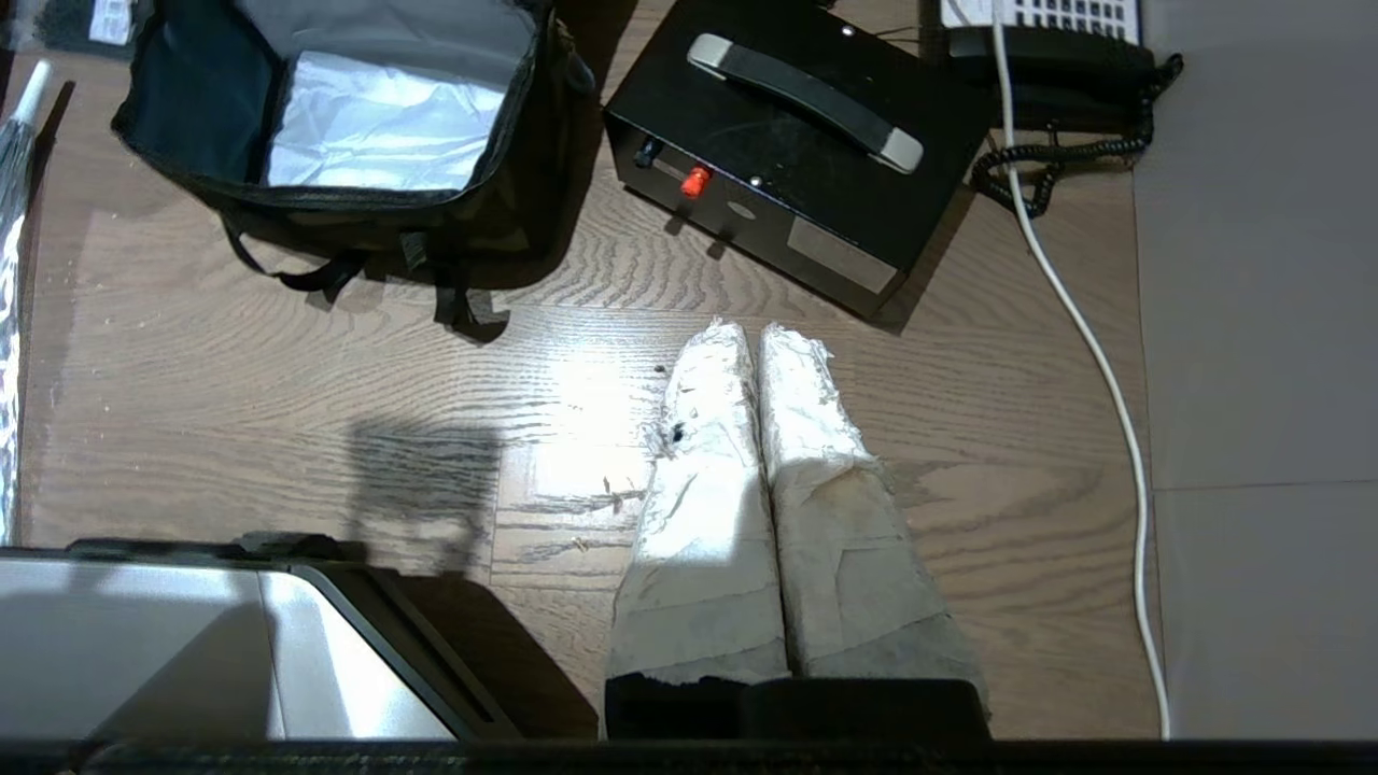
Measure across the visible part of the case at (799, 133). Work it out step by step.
Physical size ~ 27.7 cm
Edges: (645, 49), (945, 214)
Size in pixels = sqrt((945 - 645)**2 + (214 - 49)**2) = 342 px
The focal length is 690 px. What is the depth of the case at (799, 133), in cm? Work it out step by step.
Distance from the camera = focal length * physical size / size in pixels = 690 * 27.7 / 342 = 55.9 cm
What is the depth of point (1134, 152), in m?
0.664
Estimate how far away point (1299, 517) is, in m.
0.484
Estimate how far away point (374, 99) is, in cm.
71.4
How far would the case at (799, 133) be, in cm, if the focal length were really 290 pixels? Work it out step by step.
Distance from the camera = focal length * physical size / size in pixels = 290 * 27.7 / 342 = 23.5 cm
